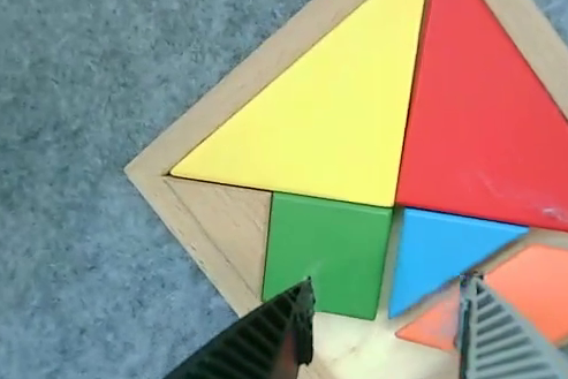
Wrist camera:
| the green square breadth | 35 mm |
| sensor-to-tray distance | 157 mm |
